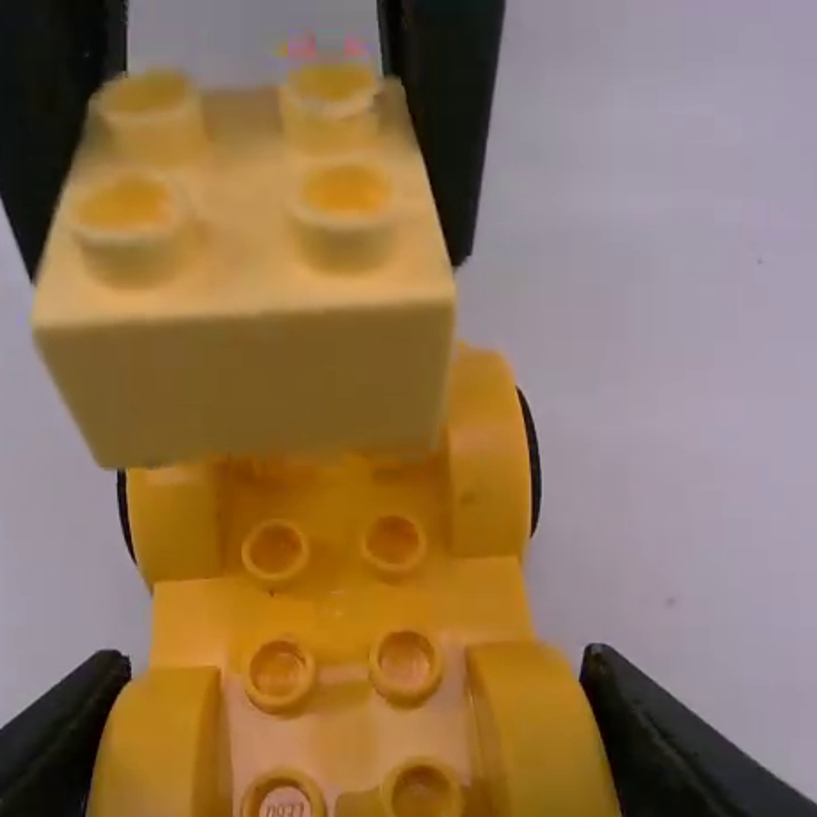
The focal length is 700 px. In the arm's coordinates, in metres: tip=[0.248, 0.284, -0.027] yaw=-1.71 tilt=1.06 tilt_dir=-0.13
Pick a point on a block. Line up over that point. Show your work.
Block: at (247, 285)
Going straight down, the gripper lands at: (351, 689)
Error right in the picture ≈ -0.007 m
Error up in the picture ≈ 0.014 m
Picture right, in the arm's axes = (cos(yaw), sin(yaw)) = (cos(-1.71), sin(-1.71)) = (-0.139, -0.990)
Picture up, in the arm's axes = (-sin(yaw), cos(yaw)) = (0.990, -0.139)
Move = error right × picture right + error up × picture up = -0.007 × (-0.139, -0.990) + 0.014 × (0.990, -0.139) = (0.015, 0.005) m
Target = tip + move = (0.248, 0.284) + (0.015, 0.005) = (0.263, 0.289) m
Length of the move = √(0.015² + 0.005²) = 0.016 m
Lined up already (within 0.02 m)? 0.016 < 0.02, so yes
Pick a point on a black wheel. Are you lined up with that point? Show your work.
Black wheel: at (528, 418)
Going straight down, the gripper lands at: (351, 689)
Error right in the picture ≈ 0.026 m
Error up in the picture ≈ 0.035 m
Picture right, in the arm's axes = (cos(yaw), sin(yaw)) = (cos(-1.71), sin(-1.71)) = (-0.139, -0.990)
Picture up, in the arm's axes = (-sin(yaw), cos(yaw)) = (0.990, -0.139)
Move = error right × picture right + error up × picture up = 0.026 × (-0.139, -0.990) + 0.035 × (0.990, -0.139) = (0.031, -0.031) m
Target = tip + move = (0.248, 0.284) + (0.031, -0.031) = (0.279, 0.253) m
Length of the move = √(0.031² + (-0.031)²) = 0.044 m
Lined up (within 0.02 m)? 0.044 ≥ 0.02, so no
